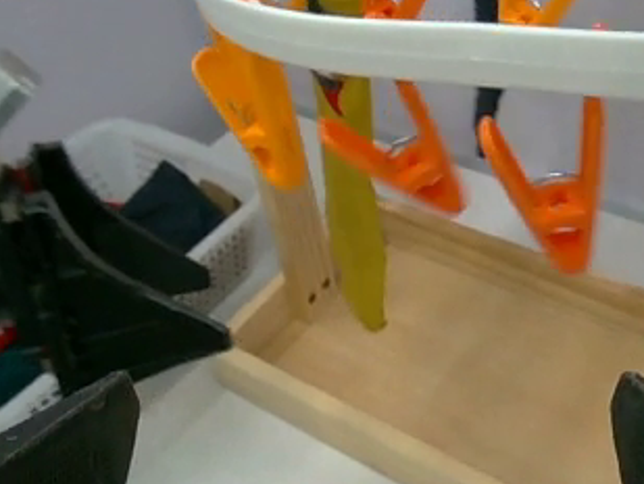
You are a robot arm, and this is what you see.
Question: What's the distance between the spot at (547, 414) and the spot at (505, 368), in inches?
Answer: approx. 2.3 inches

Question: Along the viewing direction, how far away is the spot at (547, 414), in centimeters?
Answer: approx. 64.3 centimeters

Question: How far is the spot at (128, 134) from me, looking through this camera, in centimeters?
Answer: approx. 89.6 centimeters

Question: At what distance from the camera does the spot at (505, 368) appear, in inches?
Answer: approx. 27.0 inches

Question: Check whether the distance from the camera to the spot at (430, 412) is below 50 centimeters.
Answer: no

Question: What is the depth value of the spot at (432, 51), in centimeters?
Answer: approx. 21.4 centimeters

